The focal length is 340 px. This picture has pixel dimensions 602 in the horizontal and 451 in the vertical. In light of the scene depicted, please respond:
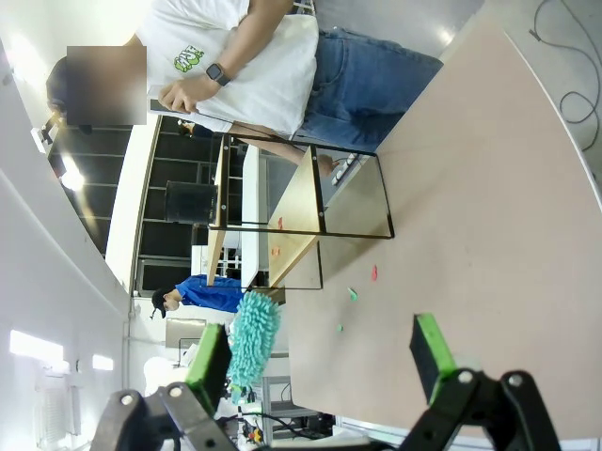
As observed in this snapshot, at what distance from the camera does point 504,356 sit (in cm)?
36.7

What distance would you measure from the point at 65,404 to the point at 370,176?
11.349 feet

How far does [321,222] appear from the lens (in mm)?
614

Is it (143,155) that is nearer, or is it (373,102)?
(373,102)

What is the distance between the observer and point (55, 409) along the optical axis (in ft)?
7.030

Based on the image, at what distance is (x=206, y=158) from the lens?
5976mm

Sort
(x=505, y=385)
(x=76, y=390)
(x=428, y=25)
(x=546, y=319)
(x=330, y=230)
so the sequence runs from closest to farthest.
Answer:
(x=505, y=385) → (x=546, y=319) → (x=330, y=230) → (x=428, y=25) → (x=76, y=390)

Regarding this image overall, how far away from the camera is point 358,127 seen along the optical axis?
870 millimetres

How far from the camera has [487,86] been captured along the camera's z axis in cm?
41.3

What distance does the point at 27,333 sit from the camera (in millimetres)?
1897

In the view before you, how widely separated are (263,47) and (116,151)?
19.287ft

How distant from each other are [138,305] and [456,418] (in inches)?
238.34

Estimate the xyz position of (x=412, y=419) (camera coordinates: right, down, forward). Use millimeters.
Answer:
(203, 345, 531)

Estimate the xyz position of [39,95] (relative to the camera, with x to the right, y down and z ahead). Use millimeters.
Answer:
(-2986, -1557, 2755)

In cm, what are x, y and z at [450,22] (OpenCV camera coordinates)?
(82.9, -117.6, 149.7)

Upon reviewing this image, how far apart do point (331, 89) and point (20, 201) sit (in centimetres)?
232.9

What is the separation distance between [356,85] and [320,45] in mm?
136

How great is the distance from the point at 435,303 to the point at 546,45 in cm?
123.6

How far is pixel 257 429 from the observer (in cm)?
213.6

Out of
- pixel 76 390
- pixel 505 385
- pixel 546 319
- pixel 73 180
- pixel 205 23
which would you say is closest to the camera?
pixel 505 385

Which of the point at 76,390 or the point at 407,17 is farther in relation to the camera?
the point at 76,390

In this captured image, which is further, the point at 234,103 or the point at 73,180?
the point at 73,180

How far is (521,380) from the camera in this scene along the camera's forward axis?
0.086 metres
